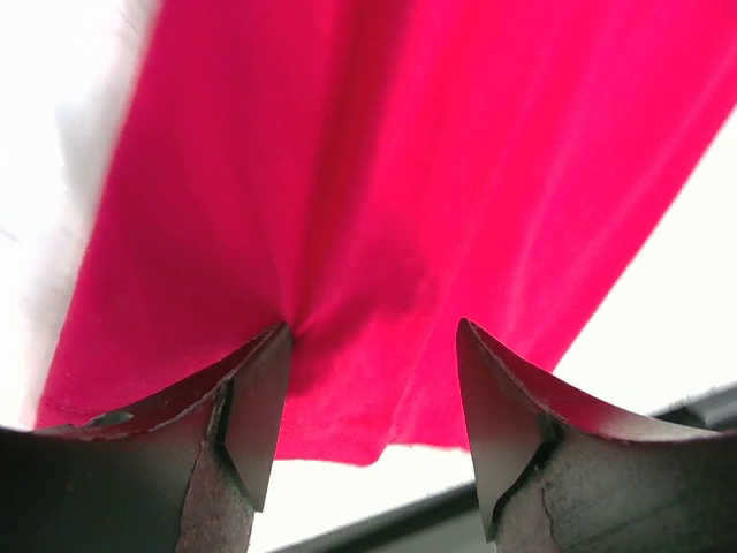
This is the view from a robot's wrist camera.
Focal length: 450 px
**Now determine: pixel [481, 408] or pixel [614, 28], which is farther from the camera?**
pixel [614, 28]

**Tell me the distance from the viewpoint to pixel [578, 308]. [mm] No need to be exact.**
206

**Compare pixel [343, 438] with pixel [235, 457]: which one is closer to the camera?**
pixel [235, 457]

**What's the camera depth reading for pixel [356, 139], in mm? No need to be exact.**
131

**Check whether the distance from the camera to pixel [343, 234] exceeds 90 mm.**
yes

